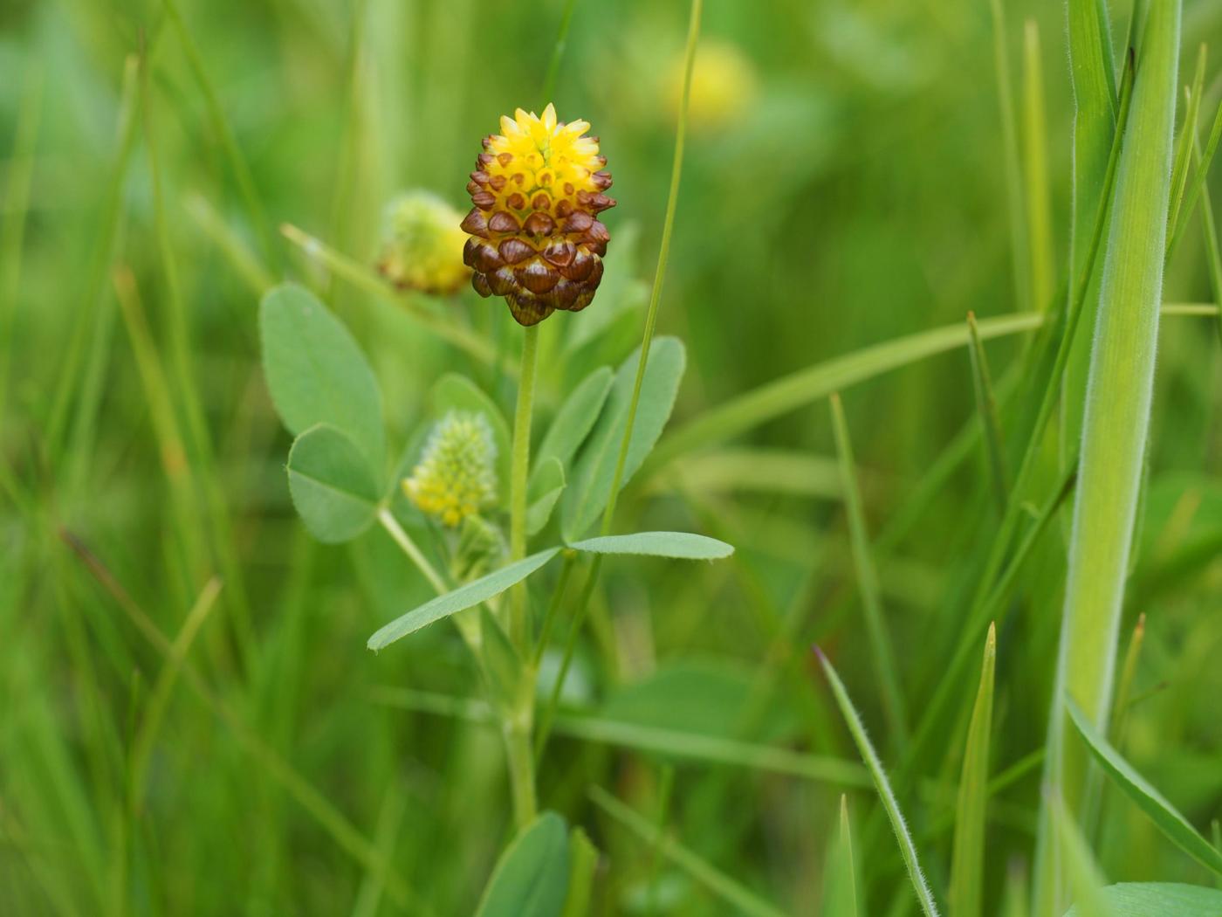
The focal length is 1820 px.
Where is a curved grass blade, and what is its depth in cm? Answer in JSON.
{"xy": [825, 384], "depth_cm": 14.2}
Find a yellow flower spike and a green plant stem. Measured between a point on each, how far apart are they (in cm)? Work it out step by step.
Yellow flower spike: at (537, 217), depth ~ 10.7 cm
Green plant stem: at (519, 485), depth ~ 11.3 cm
Gap across the image ~ 1.6 cm
Depth gap = 11.3 - 10.7 = 0.6 cm
Straight-line distance = sqrt(gap across the image**2 + depth gap**2) = sqrt(1.6**2 + 0.6**2) = 1.7 cm
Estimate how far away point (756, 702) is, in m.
0.148
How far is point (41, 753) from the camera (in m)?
0.145
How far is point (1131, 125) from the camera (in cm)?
10.6
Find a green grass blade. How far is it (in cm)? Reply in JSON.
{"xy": [651, 739], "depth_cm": 14.3}
